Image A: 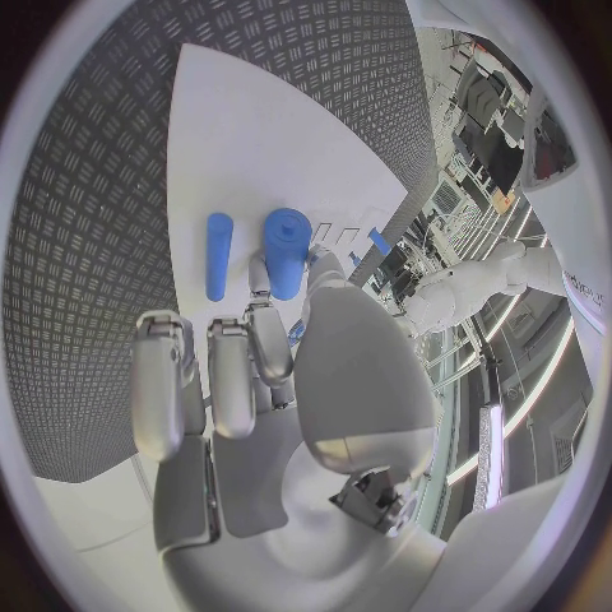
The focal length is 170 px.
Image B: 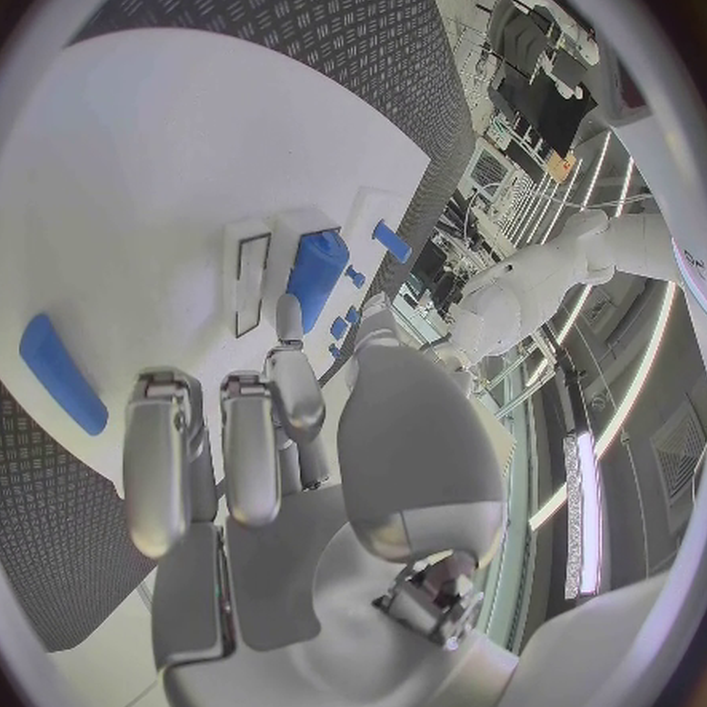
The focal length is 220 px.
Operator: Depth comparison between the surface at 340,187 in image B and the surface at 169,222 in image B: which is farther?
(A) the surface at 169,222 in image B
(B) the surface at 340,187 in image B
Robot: B
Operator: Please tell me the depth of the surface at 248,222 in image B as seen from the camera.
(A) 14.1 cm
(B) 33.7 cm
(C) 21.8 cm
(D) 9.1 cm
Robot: D
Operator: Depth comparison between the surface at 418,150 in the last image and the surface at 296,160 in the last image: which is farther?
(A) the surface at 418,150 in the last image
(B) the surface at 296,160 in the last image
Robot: A
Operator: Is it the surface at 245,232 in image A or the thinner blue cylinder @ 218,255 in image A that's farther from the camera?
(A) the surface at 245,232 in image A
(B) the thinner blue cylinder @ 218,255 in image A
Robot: A
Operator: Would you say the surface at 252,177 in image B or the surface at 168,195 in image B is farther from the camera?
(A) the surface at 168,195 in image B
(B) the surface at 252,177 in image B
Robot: B
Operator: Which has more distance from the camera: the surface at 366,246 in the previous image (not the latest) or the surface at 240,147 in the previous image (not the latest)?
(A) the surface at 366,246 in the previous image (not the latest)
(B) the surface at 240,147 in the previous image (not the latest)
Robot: A
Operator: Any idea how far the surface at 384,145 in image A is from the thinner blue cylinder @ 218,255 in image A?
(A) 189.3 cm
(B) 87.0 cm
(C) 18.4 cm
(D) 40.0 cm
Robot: C
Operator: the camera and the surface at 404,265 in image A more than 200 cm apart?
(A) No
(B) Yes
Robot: A
